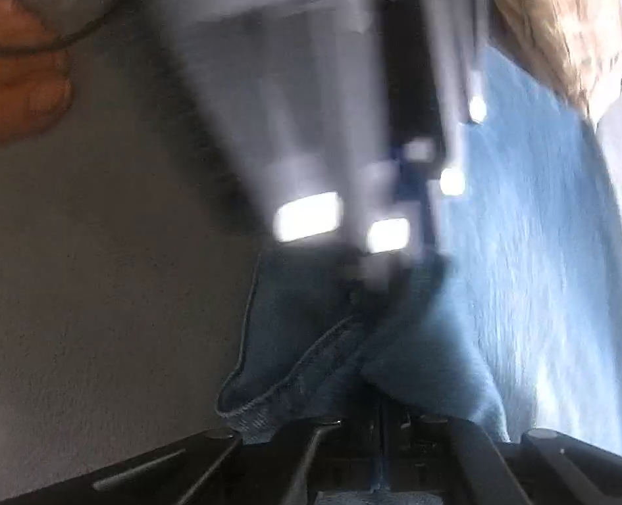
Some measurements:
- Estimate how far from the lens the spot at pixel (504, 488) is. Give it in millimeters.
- Around 67 mm
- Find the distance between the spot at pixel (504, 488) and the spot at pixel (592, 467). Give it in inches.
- Around 0.8 in
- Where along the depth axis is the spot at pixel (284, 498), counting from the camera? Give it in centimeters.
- Around 6.7 cm
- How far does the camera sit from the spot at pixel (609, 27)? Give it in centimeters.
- Around 38.2 cm
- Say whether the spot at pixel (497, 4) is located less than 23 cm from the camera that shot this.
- No
